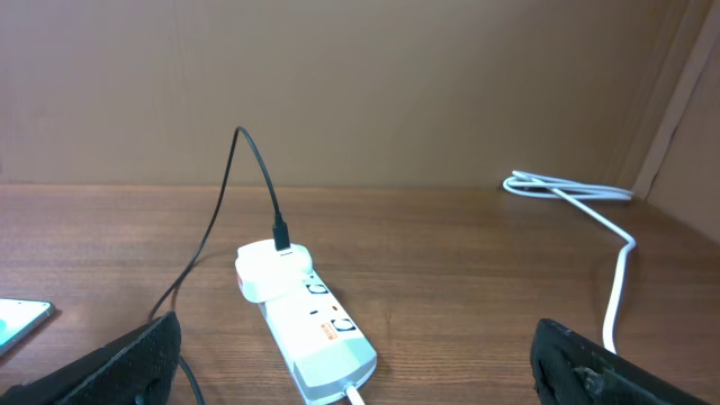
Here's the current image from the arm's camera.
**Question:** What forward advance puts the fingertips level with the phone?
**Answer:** ~189 mm

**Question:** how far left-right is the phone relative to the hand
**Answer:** Left 311 mm

